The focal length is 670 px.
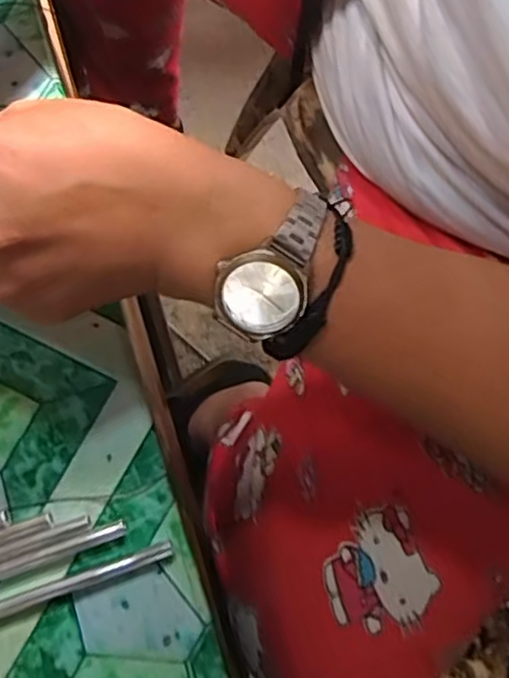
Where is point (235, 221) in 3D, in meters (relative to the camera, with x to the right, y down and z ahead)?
(-0.007, -0.043, 0.233)

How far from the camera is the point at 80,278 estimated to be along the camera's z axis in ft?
0.760

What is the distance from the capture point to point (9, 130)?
212 mm

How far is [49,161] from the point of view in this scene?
21.2 cm

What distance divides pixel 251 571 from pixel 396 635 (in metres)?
0.074

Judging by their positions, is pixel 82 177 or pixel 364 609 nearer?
pixel 82 177

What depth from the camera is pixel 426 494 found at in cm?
35.5

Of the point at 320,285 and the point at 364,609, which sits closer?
the point at 320,285

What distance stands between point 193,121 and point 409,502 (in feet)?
2.227

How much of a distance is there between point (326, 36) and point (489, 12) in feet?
0.531

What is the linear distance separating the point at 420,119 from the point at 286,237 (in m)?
0.148

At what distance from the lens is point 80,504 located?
0.979 feet

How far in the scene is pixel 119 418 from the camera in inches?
11.76

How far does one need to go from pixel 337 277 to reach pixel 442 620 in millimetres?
200

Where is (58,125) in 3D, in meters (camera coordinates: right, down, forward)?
(-0.070, -0.076, 0.221)

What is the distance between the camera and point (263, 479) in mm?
396

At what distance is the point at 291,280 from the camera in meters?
0.234

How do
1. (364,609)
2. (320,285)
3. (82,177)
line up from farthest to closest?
(364,609), (320,285), (82,177)

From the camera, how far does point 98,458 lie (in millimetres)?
299

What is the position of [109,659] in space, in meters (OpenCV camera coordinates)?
(-0.062, 0.129, 0.303)

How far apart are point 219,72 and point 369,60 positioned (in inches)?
23.29

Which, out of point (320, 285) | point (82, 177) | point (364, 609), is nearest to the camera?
point (82, 177)
